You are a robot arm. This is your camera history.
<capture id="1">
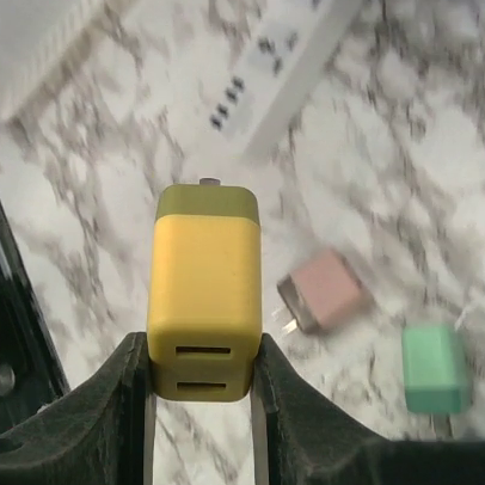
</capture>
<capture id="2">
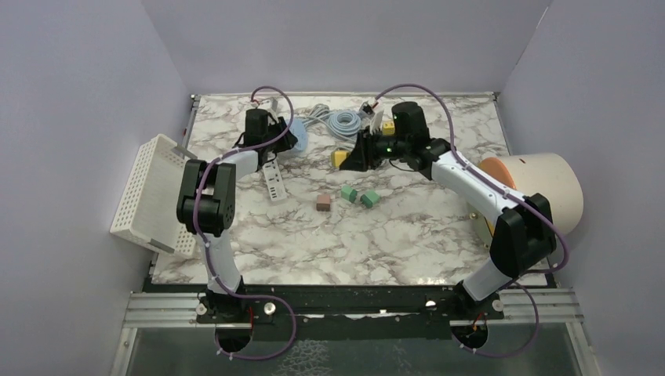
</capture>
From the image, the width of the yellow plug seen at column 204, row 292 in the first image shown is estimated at 2.6 centimeters.
